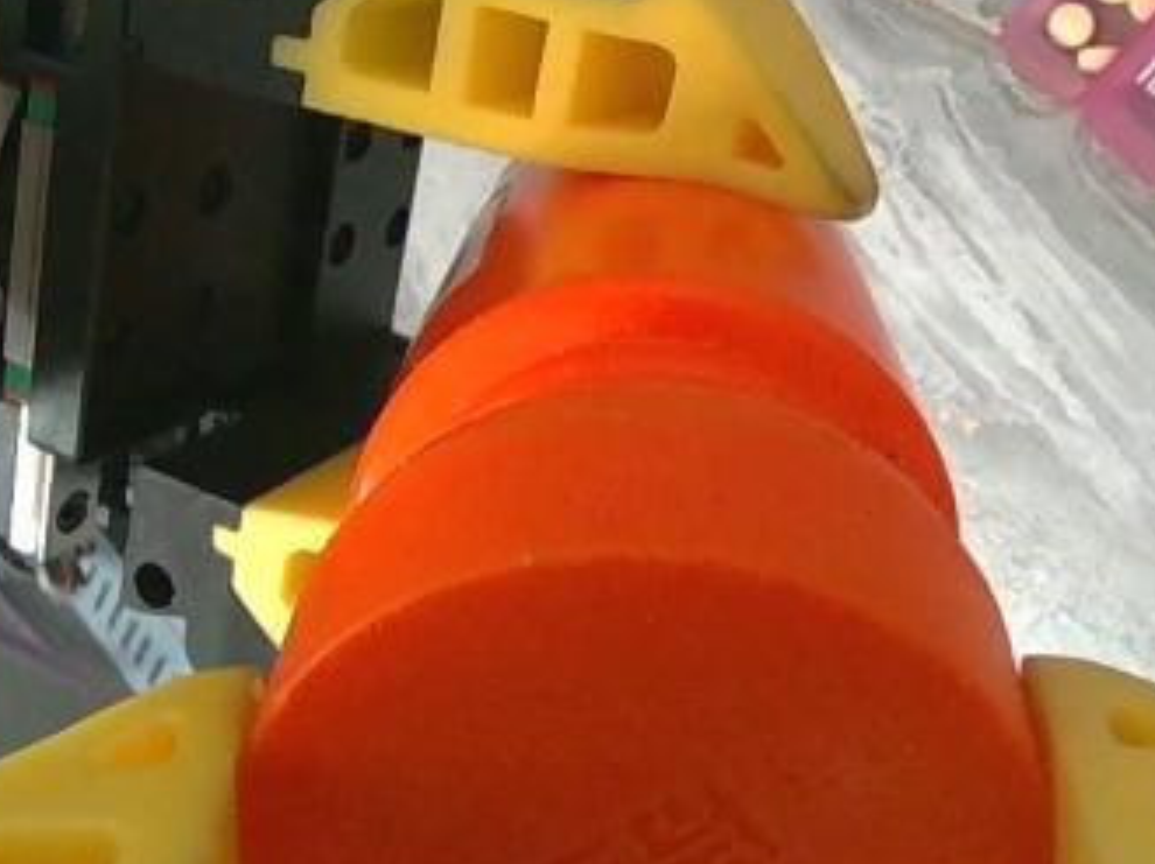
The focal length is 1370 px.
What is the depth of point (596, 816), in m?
0.08
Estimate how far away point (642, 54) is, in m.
0.15
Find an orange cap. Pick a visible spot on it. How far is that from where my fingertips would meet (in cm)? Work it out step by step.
Where the fingertips would meet: pixel (639, 749), depth ≈ 9.3 cm
Orange cap: pixel (638, 764), depth ≈ 7.7 cm
Ahead = object depth - fingertip depth = 7.7 - 9.3 = -1.6 cm
Right of the fingertips ≈ 0.0 cm
Down from the fingertips ≈ -0.5 cm
Total distance = √(ahead² + right² + down²) = √((-1.6)² + 0.0² + (-0.5)²) = 1.7 cm
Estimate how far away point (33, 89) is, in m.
0.16
